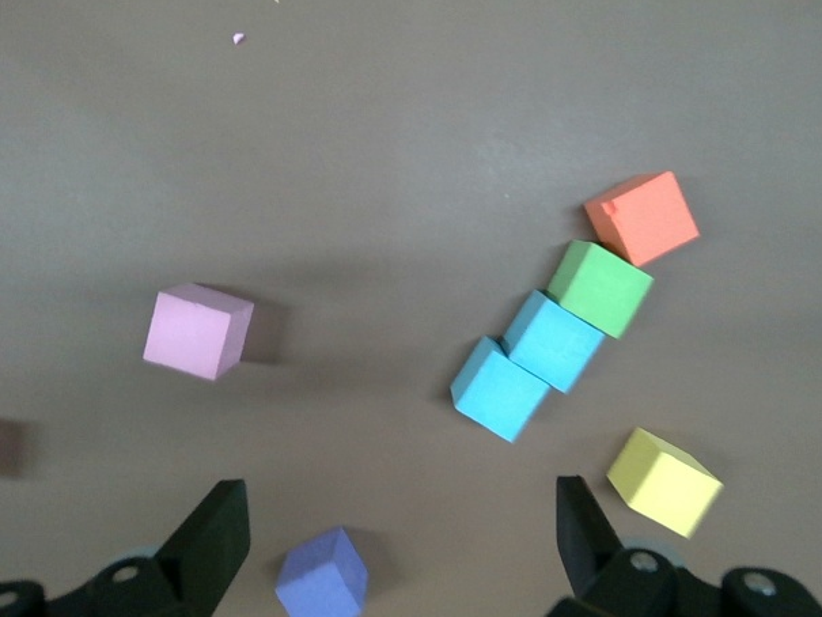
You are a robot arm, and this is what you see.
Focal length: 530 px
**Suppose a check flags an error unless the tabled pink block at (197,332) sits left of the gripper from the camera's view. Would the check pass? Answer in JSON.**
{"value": "yes"}

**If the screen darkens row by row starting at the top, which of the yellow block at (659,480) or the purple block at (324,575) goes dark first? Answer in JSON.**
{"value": "the yellow block"}

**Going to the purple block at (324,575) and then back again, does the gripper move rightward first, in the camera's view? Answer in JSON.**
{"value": "no"}

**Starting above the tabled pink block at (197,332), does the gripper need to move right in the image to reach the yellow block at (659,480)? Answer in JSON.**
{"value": "yes"}

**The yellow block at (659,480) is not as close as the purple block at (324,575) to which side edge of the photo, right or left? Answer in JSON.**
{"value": "left"}

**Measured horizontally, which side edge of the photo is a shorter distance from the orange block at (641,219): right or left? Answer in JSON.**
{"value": "right"}

